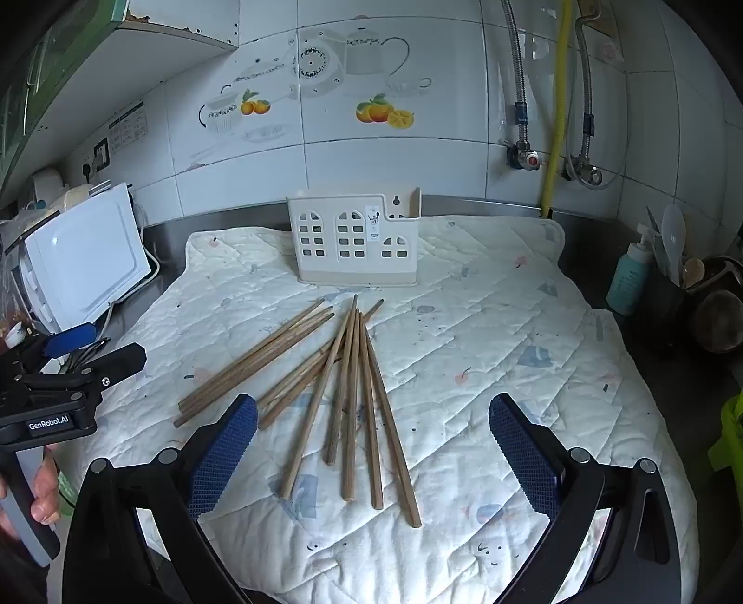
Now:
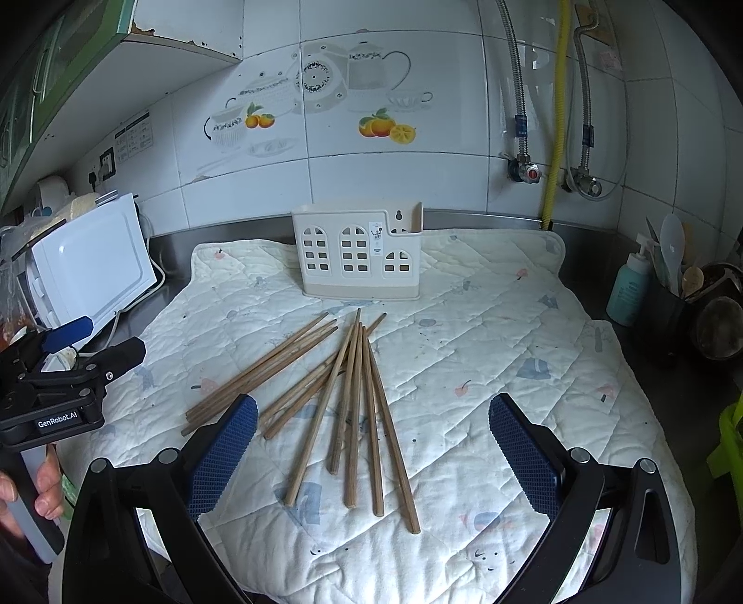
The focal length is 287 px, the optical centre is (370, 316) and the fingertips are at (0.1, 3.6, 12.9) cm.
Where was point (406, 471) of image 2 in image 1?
[405, 462]
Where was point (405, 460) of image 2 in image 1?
[405, 450]
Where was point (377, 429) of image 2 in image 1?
[375, 417]
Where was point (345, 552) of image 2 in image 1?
[343, 547]
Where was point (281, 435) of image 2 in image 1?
[276, 424]
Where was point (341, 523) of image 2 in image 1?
[338, 516]
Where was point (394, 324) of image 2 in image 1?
[392, 310]
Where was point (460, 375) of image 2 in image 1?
[460, 362]
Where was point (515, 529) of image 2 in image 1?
[519, 522]
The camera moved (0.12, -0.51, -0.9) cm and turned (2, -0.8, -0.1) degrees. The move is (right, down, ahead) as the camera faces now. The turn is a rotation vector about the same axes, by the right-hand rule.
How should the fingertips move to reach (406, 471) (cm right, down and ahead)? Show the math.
Match in image 1: (405, 462)
Lens distortion: too large to triangulate
Depth ≈ 20.5 cm
Right of the camera ≈ 2.9 cm
Down from the camera ≈ 12.5 cm
From the fingertips = (right, down, depth) − fingertips = (2.9, 12.5, 20.5) − (0.1, 3.6, 12.9) = (2.8, 8.9, 7.6) cm
Between the fingers? no
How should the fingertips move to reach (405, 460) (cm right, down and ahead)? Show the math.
Match in image 1: (405, 450)
Lens distortion: small
Without the rotation = (405, 450) rotated by (-2, 0.8, 0.1) degrees = (409, 463)
Parallax in x = 409 − 405 = 4 px, too small to triangulate
Depth ≈ 21.8 cm
Right of the camera ≈ 2.9 cm
Down from the camera ≈ 12.1 cm
From the fingertips = (right, down, depth) − fingertips = (2.9, 12.1, 21.8) − (0.1, 3.6, 12.9) = (2.8, 8.5, 8.9) cm
Between the fingers? no
